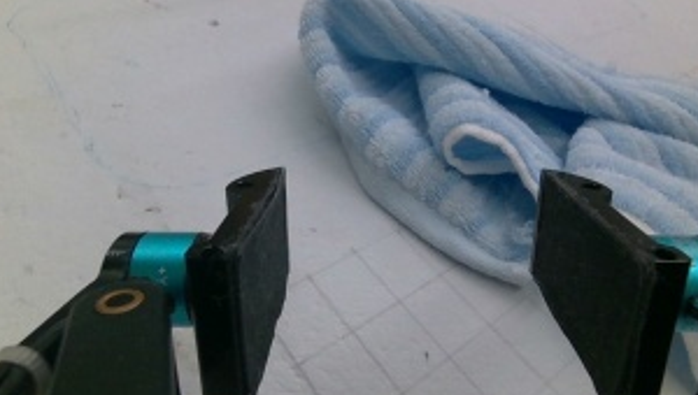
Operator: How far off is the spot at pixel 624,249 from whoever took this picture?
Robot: The distance between the lens and the spot at pixel 624,249 is 2.9 inches.
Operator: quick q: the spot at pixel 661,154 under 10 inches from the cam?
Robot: yes
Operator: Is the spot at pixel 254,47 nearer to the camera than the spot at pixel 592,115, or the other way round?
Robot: Of the spot at pixel 592,115 and the spot at pixel 254,47, the camera is closer to the spot at pixel 592,115.
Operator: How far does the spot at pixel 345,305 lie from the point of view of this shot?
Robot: The estimated depth of the spot at pixel 345,305 from the camera is 6.5 inches.
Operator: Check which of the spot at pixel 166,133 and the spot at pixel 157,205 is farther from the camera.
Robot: Of the spot at pixel 166,133 and the spot at pixel 157,205, the one with the larger depth is the spot at pixel 166,133.
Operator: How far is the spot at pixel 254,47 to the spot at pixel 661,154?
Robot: The Euclidean distance from the spot at pixel 254,47 to the spot at pixel 661,154 measures 8.0 inches.
